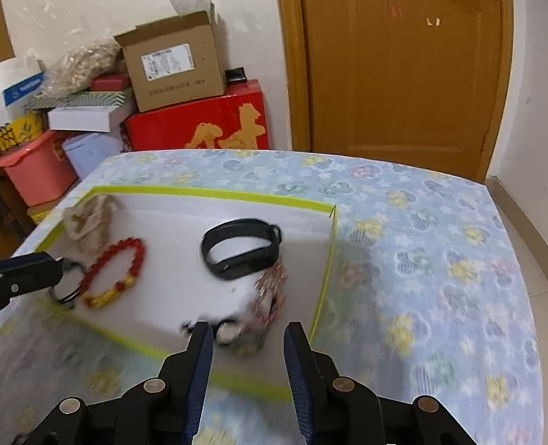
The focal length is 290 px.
Question: Judging by depth only, is the spot at pixel <115, 246> nearer to the viewer than the spot at pixel <269, 178>?
Answer: yes

Question: Between the spot at pixel <69, 334> and the spot at pixel <158, 143>, how far is it? Write numbers in words.
Answer: sixty-nine centimetres

Question: Which object has the greater depth, the spot at pixel <333, 100> or the spot at pixel <231, 320>?
Answer: the spot at pixel <333, 100>

